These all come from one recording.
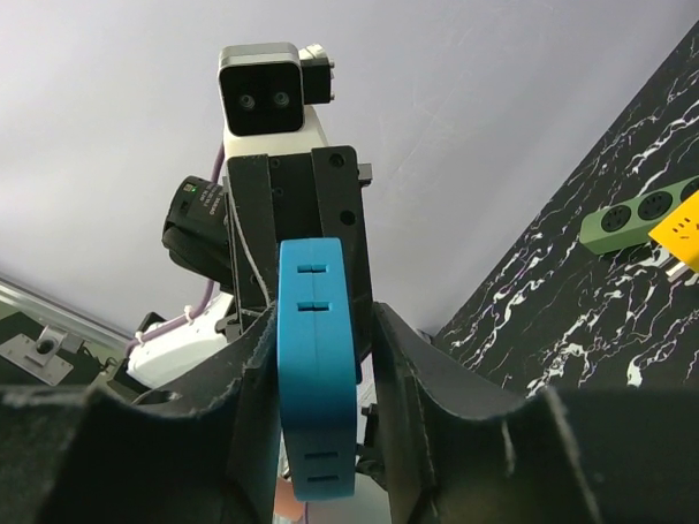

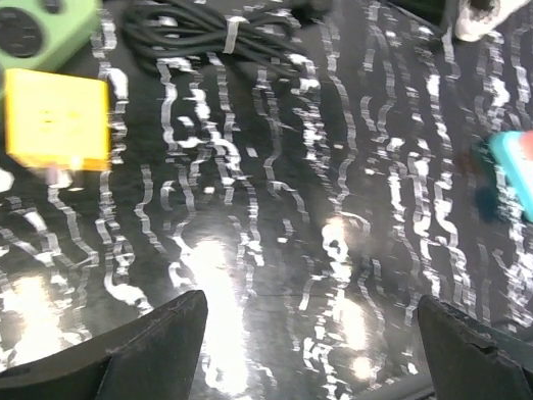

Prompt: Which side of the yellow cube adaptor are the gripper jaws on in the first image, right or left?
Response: left

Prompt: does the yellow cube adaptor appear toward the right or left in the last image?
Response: left

